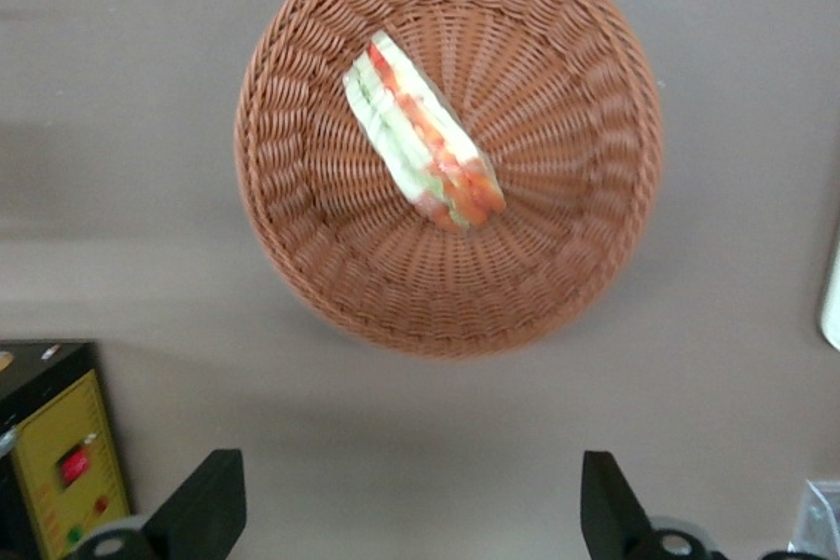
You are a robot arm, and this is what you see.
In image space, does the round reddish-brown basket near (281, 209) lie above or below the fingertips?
Above
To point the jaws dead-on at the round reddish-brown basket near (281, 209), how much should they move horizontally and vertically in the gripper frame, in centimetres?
11.7 centimeters left; 5.7 centimeters up
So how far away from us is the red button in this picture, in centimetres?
46.9 centimeters
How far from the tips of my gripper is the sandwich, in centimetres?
21.6 centimeters
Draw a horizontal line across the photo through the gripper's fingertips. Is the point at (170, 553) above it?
No
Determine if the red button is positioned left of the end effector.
Yes
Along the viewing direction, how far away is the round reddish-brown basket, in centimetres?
41.9 centimeters
